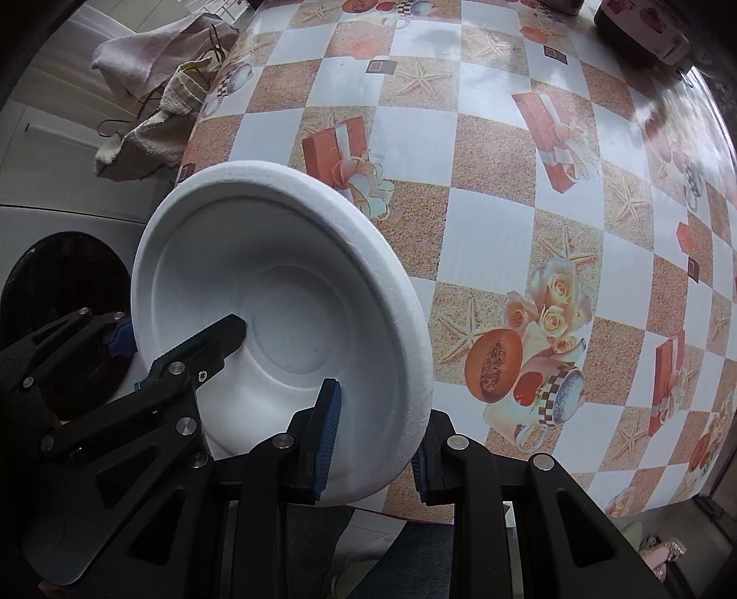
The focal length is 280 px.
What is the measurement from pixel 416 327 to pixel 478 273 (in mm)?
133

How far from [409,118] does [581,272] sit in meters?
0.17

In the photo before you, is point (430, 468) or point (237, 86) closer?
point (430, 468)

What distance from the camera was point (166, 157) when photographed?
310mm

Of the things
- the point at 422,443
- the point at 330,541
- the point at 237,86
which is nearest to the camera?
the point at 422,443

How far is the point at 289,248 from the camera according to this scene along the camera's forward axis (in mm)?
106

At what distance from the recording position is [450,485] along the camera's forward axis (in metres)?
0.06

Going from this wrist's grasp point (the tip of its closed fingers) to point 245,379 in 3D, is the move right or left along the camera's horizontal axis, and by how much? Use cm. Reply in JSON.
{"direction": "left", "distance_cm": 6.5}

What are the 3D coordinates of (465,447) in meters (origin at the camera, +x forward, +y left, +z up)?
(0.072, -0.028, -0.038)

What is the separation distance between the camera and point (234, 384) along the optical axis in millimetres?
133

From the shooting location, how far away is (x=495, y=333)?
0.585 feet

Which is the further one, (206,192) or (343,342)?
(343,342)

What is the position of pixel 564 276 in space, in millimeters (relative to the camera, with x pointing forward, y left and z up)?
(166, -138, 27)

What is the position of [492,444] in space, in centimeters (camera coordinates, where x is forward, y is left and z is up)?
(18.1, -9.1, -9.7)

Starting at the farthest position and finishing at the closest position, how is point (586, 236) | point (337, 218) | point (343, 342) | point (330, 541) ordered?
point (330, 541) > point (586, 236) > point (343, 342) > point (337, 218)

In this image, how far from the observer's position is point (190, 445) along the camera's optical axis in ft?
0.20

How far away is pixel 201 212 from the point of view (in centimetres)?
8.3

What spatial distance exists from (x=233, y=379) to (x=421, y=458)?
10.4cm

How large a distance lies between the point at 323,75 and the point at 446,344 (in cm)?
25.3

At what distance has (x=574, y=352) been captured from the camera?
0.17m

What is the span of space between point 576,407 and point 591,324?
0.213 ft

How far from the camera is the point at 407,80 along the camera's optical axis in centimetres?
17.5

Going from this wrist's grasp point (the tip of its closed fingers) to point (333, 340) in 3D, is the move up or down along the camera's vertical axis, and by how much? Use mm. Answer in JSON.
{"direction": "up", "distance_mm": 25}

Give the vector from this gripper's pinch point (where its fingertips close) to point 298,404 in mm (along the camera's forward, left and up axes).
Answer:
(1, 35, -7)

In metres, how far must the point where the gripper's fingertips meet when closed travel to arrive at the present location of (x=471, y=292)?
0.10

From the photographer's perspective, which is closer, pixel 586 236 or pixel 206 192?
pixel 206 192

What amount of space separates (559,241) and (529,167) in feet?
0.19
